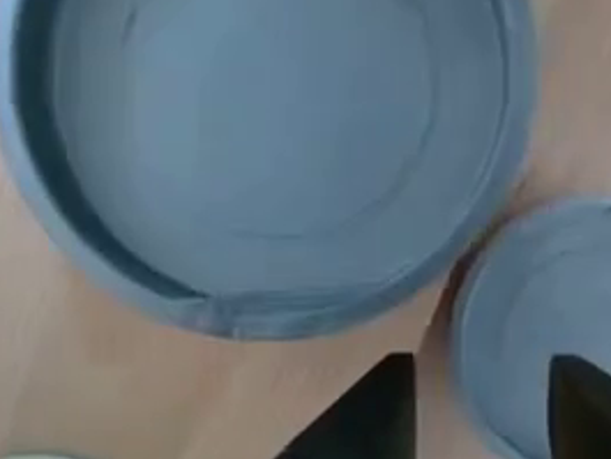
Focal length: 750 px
**Question:** Is the surface at x=174, y=379 nearer than 0.07 m to the camera or not?
**Answer:** No.

**Question:** I'd like to know the distance between the surface at x=134, y=63 and the surface at x=473, y=370. Reply in plain English.
**Answer:** Straight line: 0.096 m.

**Question:** Is the surface at x=134, y=63 more remote from the camera than the surface at x=549, y=160?
**Answer:** No.

**Question:** Has the surface at x=406, y=114 got more than 0.06 m of space between it and the camera?
**Answer:** Yes.

**Question:** Please determine how far apart the surface at x=549, y=160 and the surface at x=58, y=370 are. Reply in plain English.
**Answer:** Roughly 0.122 m.

